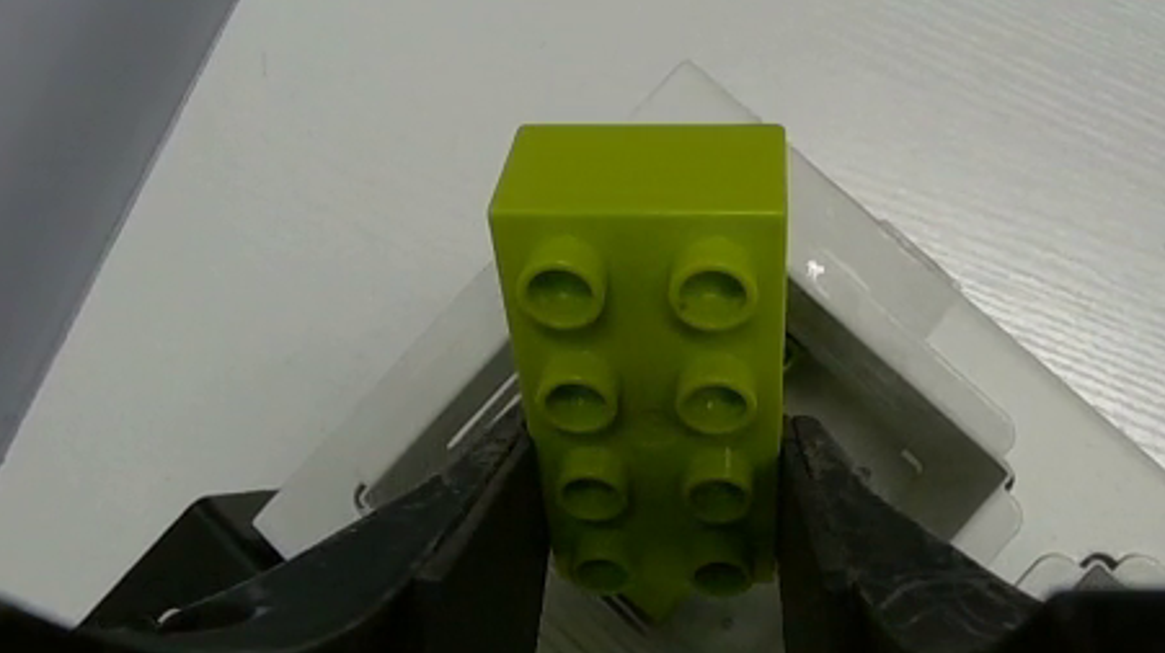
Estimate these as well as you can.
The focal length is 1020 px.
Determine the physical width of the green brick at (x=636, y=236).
31 millimetres

